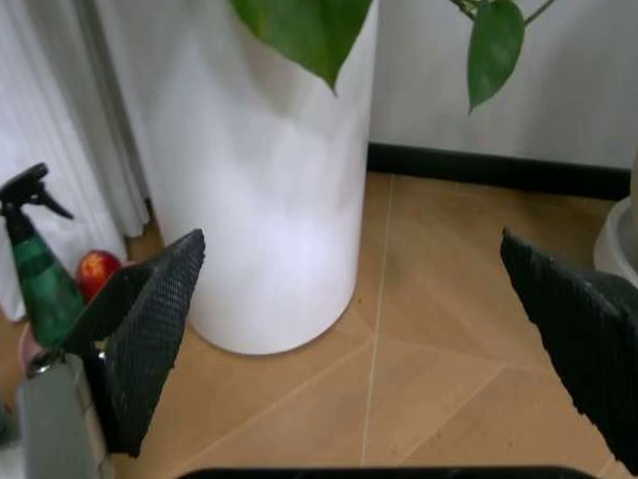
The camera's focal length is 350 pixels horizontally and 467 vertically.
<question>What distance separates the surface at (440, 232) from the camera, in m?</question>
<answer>0.773 meters</answer>
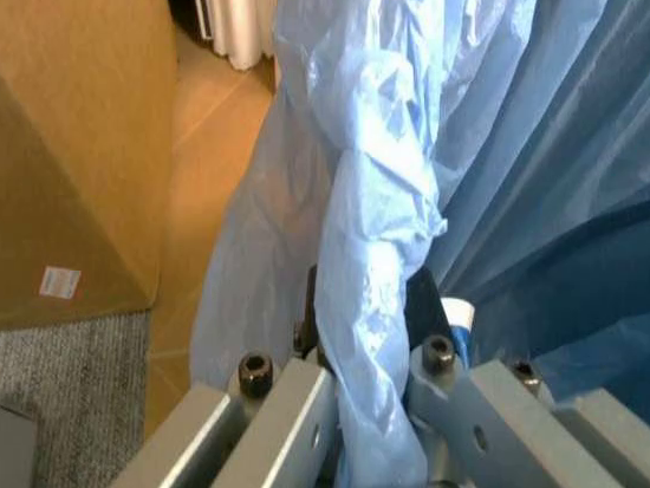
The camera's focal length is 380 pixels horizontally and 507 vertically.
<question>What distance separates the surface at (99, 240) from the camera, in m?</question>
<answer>0.348 meters</answer>
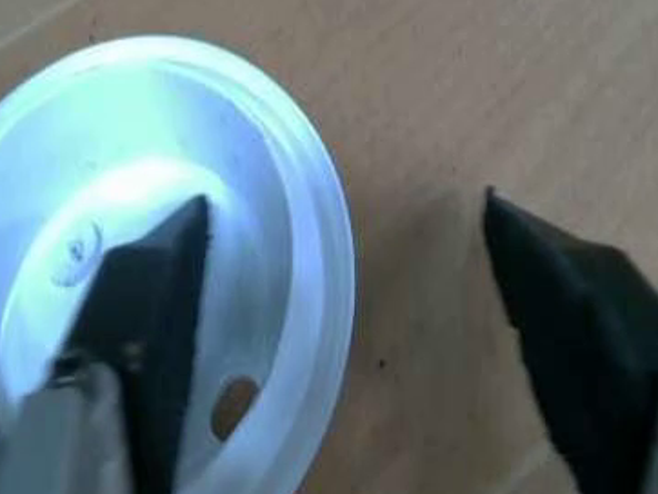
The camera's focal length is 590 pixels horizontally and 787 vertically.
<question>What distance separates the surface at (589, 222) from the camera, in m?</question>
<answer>0.153 meters</answer>
